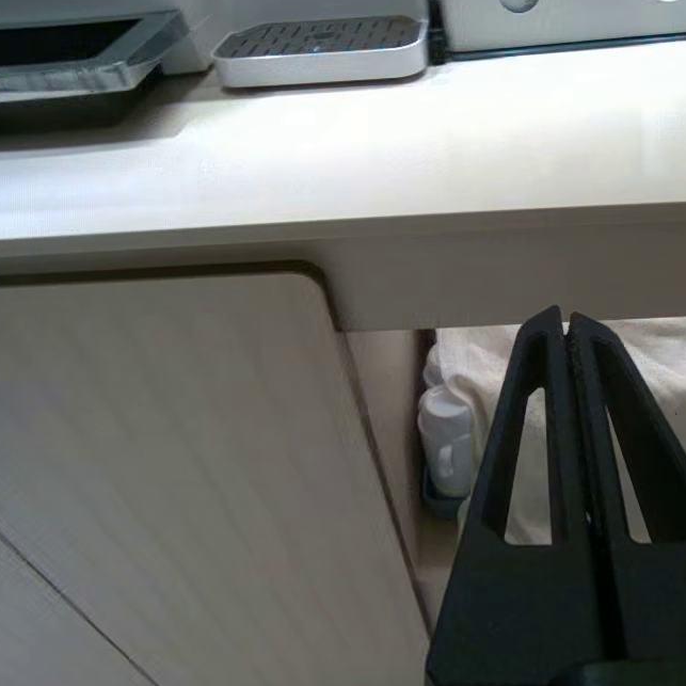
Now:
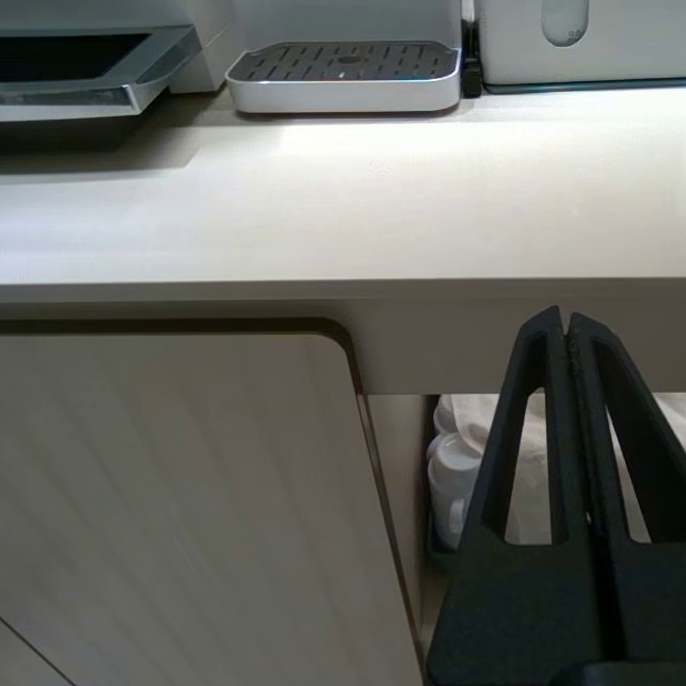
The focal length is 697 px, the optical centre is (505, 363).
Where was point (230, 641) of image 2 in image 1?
[242, 584]
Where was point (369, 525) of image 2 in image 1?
[358, 459]
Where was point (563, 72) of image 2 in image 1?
[522, 37]
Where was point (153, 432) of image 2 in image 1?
[156, 374]
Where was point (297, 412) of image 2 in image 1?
[282, 349]
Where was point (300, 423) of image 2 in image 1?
[286, 359]
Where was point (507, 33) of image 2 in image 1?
[468, 4]
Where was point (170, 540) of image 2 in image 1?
[179, 481]
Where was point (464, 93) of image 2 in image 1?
[431, 60]
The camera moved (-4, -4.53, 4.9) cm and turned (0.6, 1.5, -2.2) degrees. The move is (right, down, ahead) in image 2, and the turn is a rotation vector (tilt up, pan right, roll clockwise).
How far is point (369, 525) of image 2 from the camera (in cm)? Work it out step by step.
Match in image 1: (358, 459)
Lens distortion: small
Corrected for the turn = (358, 459) rotated by (-0.6, -1.5, 2.2) degrees = (335, 461)
Disparity in y = 461 − 525 = -64 px
Pixels from centre = 461 − 363 = 98 px
Depth = (focal length × move down − pixels from centre × move ahead) ÷ disparity = (697 × (-4.53) − 98 × 4.9) ÷ (-64) = (-3157.41 − 480.2) ÷ (-64) = -3637.61 ÷ (-64) = 56.8 cm
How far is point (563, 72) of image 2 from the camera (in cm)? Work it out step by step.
Match in image 1: (522, 37)
Lens distortion: small
Corrected for the turn = (522, 37) rotated by (-0.6, -1.5, 2.2) degrees = (516, 47)
Disparity in x = 516 − 563 = -47 px
Pixels from centre = 516 − 505 = 11 px
Depth = (focal length × move right − pixels from centre × move ahead) ÷ disparity = (697 × (-4) − 11 × 4.9) ÷ (-47) = (-2788 − 53.9) ÷ (-47) = -2841.9 ÷ (-47) = 60.5 cm
